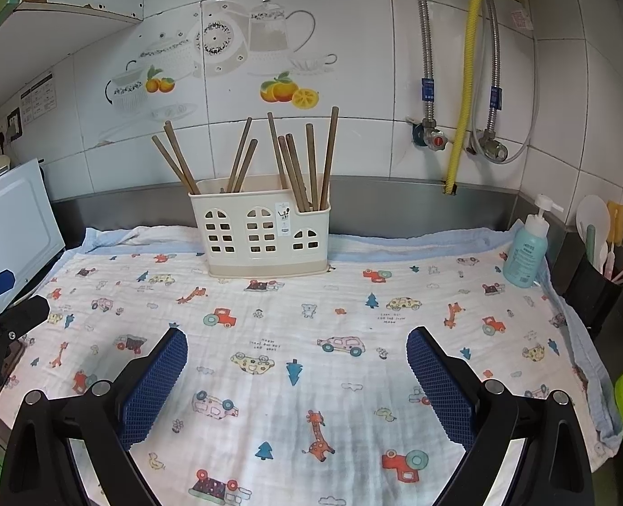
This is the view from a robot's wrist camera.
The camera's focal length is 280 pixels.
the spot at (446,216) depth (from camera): 51 cm
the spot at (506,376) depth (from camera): 25 cm
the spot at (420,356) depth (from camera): 10 cm
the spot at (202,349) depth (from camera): 30 cm
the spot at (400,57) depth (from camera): 37 cm
